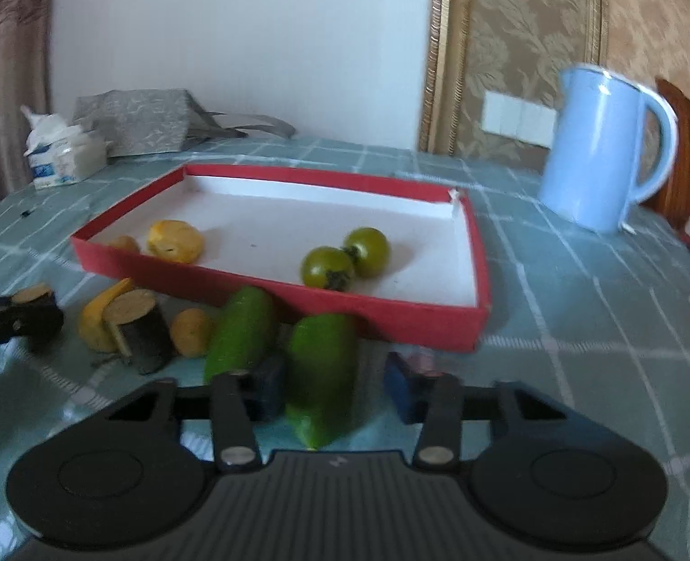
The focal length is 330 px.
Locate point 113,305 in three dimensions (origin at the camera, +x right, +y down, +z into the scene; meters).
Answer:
(-0.127, 0.014, 0.155)

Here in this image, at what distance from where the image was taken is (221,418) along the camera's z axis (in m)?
0.069

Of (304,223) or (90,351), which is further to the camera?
(304,223)

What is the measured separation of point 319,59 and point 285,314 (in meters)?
0.705

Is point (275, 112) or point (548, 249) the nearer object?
point (548, 249)

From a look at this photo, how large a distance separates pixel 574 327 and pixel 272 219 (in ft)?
0.910

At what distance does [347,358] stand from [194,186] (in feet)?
1.028

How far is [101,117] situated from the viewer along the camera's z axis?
461 mm

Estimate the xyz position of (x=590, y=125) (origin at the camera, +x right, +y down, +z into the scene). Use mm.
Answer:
(340, -210, 339)

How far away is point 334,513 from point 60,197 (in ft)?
1.826

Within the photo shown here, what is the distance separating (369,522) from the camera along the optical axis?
41 millimetres

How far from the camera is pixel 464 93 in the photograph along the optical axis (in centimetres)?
58.4

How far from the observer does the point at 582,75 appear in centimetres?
31.7

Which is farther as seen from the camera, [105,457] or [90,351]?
[90,351]

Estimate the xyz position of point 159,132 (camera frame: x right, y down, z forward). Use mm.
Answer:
(-325, -259, 490)

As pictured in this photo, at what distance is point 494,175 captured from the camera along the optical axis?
0.516 m

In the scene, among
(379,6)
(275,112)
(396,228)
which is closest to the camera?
(396,228)

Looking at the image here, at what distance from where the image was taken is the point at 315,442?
125 mm

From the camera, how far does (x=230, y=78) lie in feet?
2.294

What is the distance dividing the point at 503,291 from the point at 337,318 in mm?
153

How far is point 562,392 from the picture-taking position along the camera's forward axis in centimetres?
16.5

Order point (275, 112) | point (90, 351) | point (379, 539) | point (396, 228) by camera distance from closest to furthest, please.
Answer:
point (379, 539), point (90, 351), point (396, 228), point (275, 112)

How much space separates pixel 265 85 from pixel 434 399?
82.8 cm
